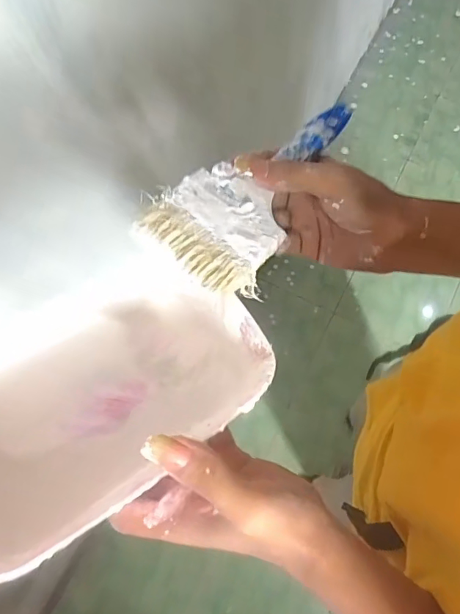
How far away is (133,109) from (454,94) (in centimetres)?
152.9

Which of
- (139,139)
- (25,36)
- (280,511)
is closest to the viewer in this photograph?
(280,511)

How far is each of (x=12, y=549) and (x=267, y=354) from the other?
17.4cm

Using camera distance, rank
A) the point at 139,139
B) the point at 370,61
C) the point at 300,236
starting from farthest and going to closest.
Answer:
1. the point at 370,61
2. the point at 139,139
3. the point at 300,236

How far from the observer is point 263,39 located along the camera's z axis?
1534 millimetres

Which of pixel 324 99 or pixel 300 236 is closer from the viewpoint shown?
pixel 300 236

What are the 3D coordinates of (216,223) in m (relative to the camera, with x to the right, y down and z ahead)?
(-0.008, -0.054, 0.310)

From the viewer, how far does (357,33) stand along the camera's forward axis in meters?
1.773

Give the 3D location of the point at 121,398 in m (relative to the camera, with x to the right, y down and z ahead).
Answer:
(-0.071, 0.061, 0.342)

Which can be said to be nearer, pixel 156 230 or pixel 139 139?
pixel 156 230

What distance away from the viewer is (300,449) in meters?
1.350

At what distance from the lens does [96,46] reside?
1.705ft

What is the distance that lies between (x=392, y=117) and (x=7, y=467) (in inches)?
68.47

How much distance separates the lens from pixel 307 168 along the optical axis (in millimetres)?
319

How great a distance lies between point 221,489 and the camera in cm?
25.8

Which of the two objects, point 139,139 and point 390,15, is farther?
point 390,15

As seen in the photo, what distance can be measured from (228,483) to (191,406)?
0.316ft

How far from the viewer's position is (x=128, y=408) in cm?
34.0

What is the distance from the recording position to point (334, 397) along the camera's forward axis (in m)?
1.371

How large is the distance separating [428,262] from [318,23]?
62.50 inches

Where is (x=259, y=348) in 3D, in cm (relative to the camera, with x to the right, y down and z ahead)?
(2.0, 2.6, 31.2)

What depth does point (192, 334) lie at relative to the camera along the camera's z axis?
1.212 feet

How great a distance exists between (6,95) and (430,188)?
4.772 feet
